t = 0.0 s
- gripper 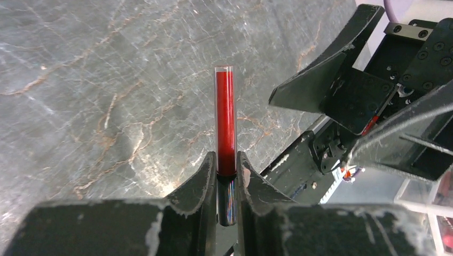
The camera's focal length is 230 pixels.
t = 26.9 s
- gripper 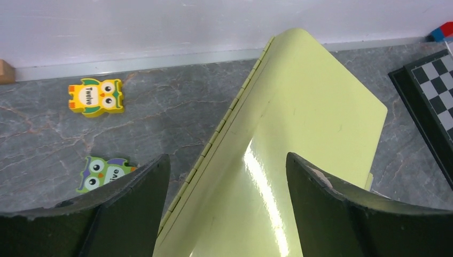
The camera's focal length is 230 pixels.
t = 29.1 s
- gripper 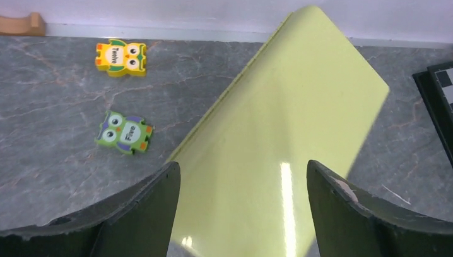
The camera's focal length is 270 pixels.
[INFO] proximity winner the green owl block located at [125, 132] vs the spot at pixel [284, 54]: the spot at pixel [284, 54]
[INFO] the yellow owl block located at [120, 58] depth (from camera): 42.3 cm
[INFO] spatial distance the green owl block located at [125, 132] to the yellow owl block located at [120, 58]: 11.6 cm
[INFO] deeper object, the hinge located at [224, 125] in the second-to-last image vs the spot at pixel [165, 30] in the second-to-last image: the spot at pixel [165, 30] in the second-to-last image
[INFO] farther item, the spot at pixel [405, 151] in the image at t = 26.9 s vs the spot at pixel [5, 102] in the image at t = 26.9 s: the spot at pixel [405, 151] in the image at t = 26.9 s
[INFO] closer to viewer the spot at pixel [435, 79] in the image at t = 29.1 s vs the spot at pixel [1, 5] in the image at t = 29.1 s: the spot at pixel [1, 5] in the image at t = 29.1 s
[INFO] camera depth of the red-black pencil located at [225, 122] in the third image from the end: 13.4 cm
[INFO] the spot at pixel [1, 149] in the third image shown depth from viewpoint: 37.6 cm
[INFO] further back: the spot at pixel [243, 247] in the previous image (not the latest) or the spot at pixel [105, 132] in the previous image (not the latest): the spot at pixel [105, 132] in the previous image (not the latest)
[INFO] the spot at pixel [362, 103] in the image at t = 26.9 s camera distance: 23.5 cm
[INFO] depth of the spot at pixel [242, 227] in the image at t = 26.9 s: 16.6 cm
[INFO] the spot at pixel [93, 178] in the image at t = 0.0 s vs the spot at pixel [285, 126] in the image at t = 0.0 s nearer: the spot at pixel [93, 178] in the image at t = 0.0 s
